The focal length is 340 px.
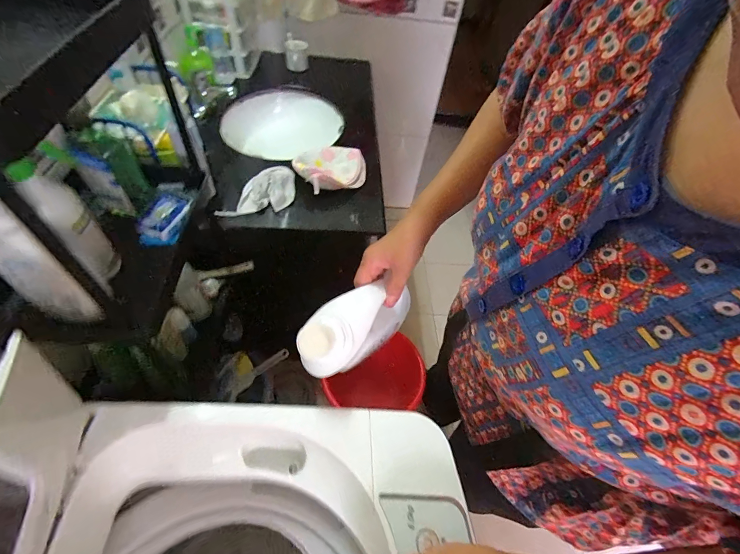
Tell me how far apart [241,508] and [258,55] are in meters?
1.465

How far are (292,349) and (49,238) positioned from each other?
0.840 m

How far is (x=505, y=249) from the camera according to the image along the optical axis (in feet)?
0.923

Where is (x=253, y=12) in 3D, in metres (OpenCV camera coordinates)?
(-0.380, -0.862, 1.120)

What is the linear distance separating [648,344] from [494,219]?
144 mm

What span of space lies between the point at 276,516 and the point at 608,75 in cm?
52.6

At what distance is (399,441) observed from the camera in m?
0.406

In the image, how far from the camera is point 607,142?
0.675 ft

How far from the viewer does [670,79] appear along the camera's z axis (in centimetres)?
17.5

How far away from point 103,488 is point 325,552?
25.2 centimetres

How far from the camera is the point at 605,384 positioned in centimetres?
20.8

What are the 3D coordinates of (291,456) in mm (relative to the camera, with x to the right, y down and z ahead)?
(-96, 220, 422)

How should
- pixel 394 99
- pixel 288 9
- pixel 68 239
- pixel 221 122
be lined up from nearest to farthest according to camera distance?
1. pixel 68 239
2. pixel 221 122
3. pixel 288 9
4. pixel 394 99

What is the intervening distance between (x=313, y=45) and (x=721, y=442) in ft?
4.802

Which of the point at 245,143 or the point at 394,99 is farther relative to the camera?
the point at 394,99

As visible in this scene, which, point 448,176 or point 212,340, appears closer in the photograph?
point 448,176

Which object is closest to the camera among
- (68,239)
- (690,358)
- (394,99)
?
(690,358)

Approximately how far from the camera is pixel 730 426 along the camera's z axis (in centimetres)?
16.1

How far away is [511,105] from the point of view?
0.337 m

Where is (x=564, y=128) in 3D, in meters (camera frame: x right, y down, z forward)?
(0.132, -0.101, 0.235)

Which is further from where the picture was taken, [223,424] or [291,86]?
[291,86]

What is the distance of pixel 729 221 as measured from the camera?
151 mm

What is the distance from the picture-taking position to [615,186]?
0.644 ft
